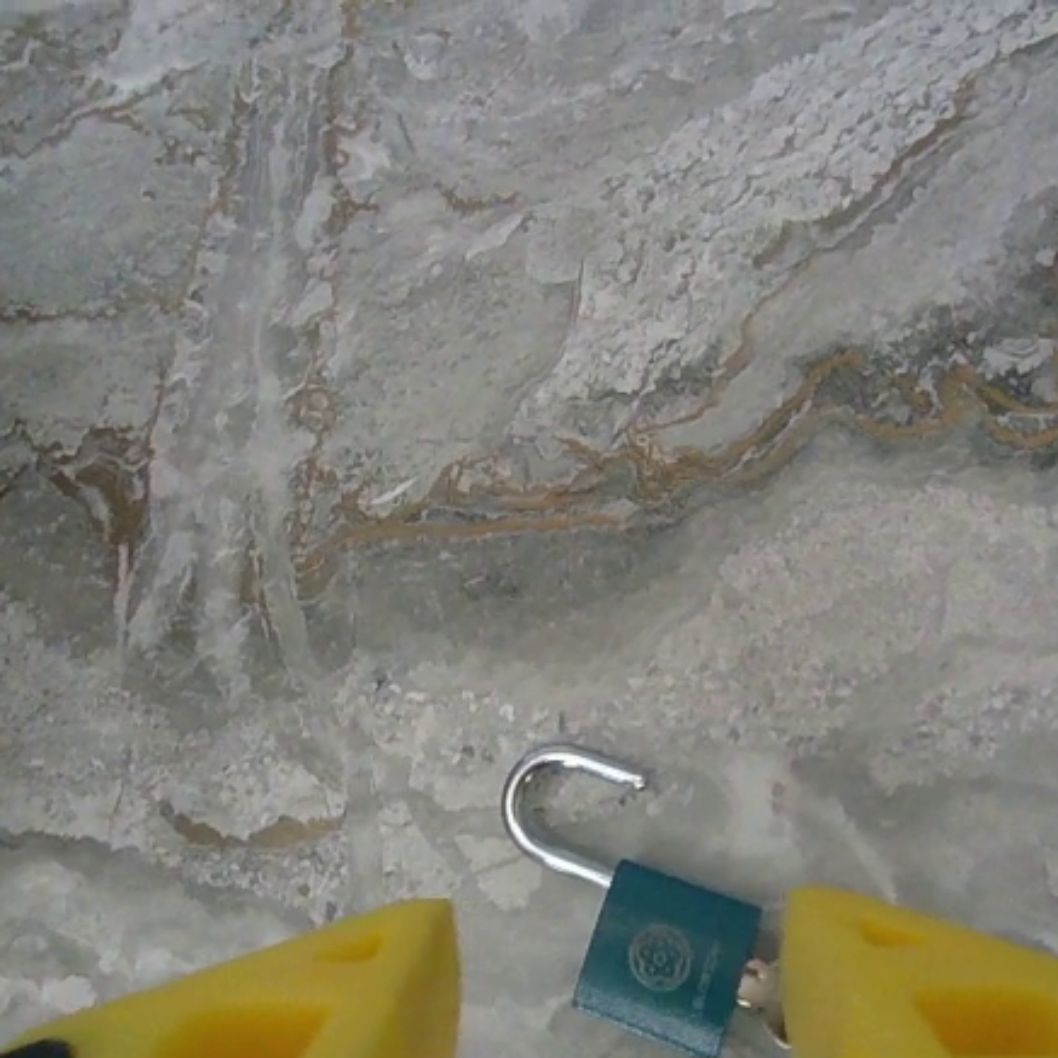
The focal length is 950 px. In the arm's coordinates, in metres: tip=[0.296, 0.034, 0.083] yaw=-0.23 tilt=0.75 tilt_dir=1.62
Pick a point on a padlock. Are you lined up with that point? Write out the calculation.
Padlock: at (669, 962)
Where the gripper would land, going straight down: (717, 901)
Error right in the picture ≈ -0.008 m
Error up in the picture ≈ -0.009 m
Picture right, in the arm's axes = (cos(yaw), sin(yaw)) = (cos(-0.23), sin(-0.23)) = (0.974, -0.228)
Picture up, in the arm's axes = (-sin(yaw), cos(yaw)) = (0.228, 0.974)
Move = error right * picture right + error up * picture up = -0.008 * (0.974, -0.228) + (-0.009) * (0.228, 0.974) = (-0.010, -0.007) m
New position = tip + move = (0.296, 0.034) + (-0.010, -0.007) = (0.286, 0.027) m
Length of the move = sqrt((-0.010)^2 + (-0.007)^2) = 0.012 m
Lined up (within 0.02 m)? 0.012 < 0.02, so yes
